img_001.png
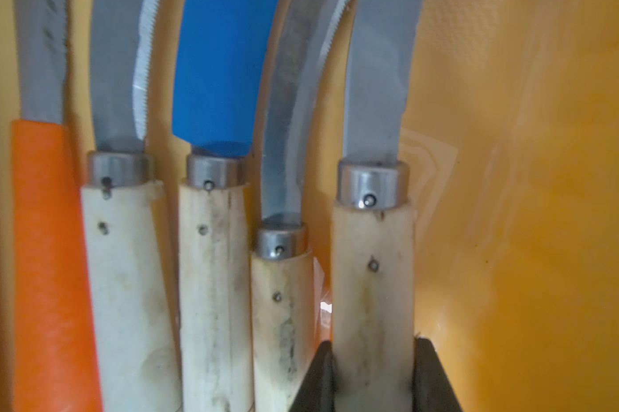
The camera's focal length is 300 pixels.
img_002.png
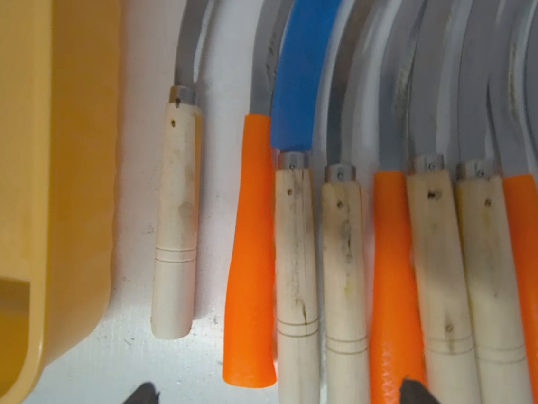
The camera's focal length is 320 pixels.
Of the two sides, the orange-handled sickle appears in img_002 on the right.
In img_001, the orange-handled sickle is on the left.
